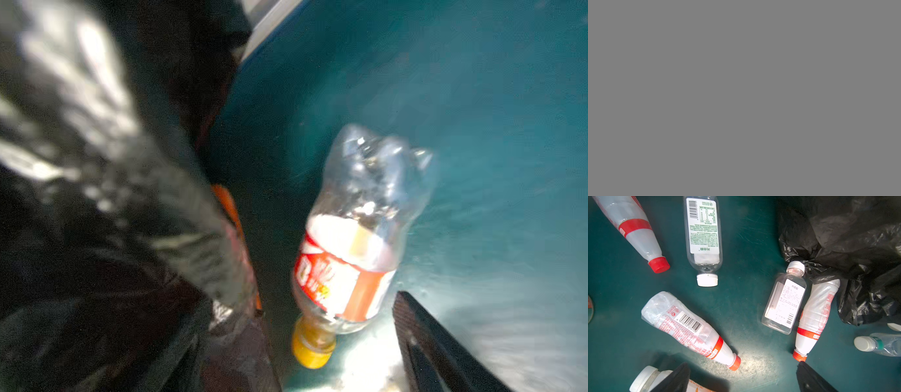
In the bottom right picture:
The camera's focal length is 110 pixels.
Should you shift left or right to be lined up with the red-capped bottle near x=689, y=328?
left
Tool tip moves 40 millimetres along its heading. Still short of the red-capped bottle near x=689, y=328 afterwards?
yes
